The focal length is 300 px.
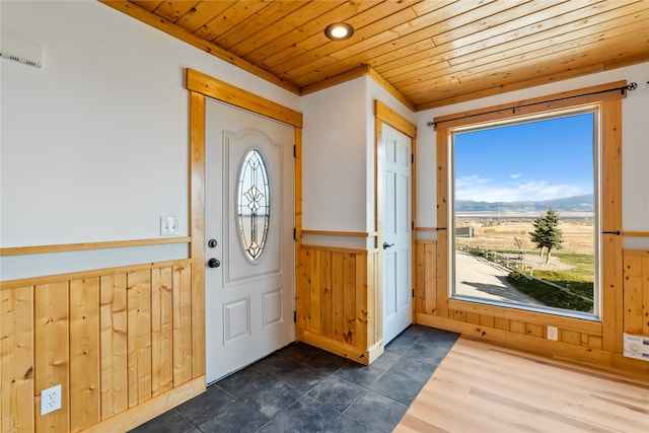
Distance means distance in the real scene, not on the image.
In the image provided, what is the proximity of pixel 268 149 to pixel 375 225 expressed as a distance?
1.13 m

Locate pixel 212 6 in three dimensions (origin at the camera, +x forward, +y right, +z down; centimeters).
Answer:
(176, -66, -123)

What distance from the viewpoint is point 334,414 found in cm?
185

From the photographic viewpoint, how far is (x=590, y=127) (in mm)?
2582

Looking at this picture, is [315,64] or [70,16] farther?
[315,64]

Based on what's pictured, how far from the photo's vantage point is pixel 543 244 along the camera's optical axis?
9.27ft

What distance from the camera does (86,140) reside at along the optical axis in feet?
5.22

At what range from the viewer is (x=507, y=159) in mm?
2990

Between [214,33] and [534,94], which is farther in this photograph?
[534,94]

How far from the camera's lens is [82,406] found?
5.16 feet

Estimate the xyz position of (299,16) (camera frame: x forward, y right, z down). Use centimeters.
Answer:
(185, -15, -124)

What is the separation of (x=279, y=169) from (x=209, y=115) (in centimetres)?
74

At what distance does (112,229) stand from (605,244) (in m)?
3.55

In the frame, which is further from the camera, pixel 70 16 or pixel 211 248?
pixel 211 248

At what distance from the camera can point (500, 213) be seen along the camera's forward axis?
3.05 m

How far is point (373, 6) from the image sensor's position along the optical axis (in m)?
1.76

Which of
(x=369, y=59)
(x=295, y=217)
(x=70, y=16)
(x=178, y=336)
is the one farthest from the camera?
(x=295, y=217)

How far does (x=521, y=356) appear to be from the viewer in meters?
2.59

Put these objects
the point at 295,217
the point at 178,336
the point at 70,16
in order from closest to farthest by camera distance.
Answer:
1. the point at 70,16
2. the point at 178,336
3. the point at 295,217

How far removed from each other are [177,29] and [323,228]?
181 cm

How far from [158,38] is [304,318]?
248cm

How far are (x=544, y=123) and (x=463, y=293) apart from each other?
182 centimetres

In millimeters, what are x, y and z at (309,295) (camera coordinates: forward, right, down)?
(2844, -140, 751)
